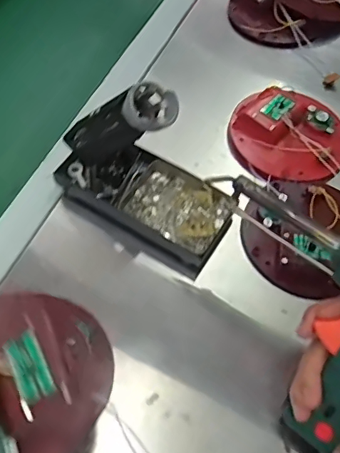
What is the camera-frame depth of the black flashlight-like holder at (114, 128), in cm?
43.3
